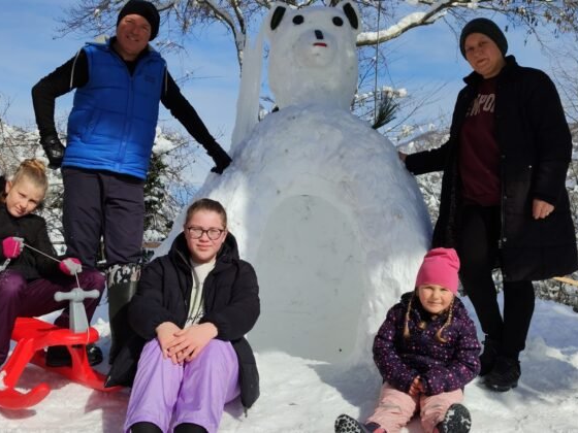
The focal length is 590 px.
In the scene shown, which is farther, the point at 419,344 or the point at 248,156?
the point at 248,156

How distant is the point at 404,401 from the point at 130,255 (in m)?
1.31

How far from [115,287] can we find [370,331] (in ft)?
3.64

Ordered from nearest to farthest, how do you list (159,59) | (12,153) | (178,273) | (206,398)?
(206,398) → (178,273) → (159,59) → (12,153)

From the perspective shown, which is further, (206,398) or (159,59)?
(159,59)

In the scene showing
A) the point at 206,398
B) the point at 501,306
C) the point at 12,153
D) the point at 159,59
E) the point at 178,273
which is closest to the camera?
the point at 206,398

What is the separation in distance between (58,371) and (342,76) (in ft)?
6.92

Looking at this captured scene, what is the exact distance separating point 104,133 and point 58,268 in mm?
614

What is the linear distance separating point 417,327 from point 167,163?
6.56 m

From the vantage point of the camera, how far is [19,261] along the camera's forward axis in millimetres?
2480

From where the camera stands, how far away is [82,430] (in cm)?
209

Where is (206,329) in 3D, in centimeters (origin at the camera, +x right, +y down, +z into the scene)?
(-28, 38, 200)

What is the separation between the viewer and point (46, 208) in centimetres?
784

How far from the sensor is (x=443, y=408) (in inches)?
78.5

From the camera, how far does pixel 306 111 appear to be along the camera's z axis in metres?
2.97

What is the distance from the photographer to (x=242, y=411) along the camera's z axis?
7.31 feet

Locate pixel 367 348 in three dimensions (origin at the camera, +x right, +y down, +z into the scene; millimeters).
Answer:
(342, 575, 2564)

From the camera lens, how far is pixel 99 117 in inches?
100

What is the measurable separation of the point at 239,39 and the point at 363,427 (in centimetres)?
753

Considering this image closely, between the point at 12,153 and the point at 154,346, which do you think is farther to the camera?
the point at 12,153

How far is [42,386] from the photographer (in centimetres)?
211

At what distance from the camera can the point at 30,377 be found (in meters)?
2.61

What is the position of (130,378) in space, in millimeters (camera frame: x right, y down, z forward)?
(-584, 599, 2163)
